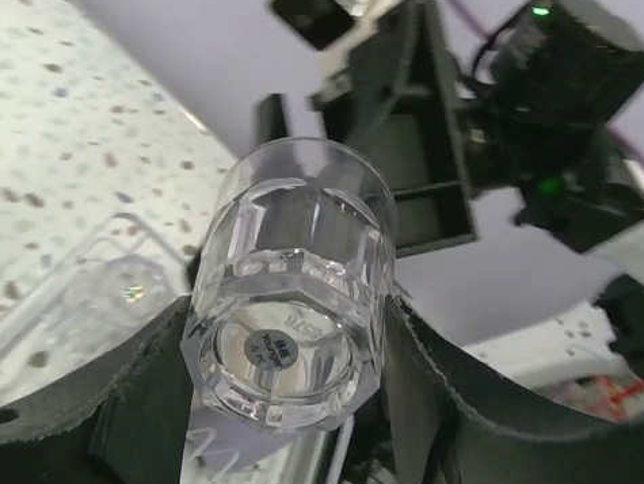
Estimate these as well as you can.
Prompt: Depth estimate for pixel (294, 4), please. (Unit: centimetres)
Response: The camera is 27.3 cm from pixel (294, 4).

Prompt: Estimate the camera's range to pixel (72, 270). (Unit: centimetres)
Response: 53.7 cm.

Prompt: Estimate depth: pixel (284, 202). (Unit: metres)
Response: Depth: 0.145 m.

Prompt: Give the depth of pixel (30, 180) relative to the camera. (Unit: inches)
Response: It's roughly 21.7 in from the lens.

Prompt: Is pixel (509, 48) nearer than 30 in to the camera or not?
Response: yes

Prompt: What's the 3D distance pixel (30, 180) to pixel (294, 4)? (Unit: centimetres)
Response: About 40.9 cm apart.

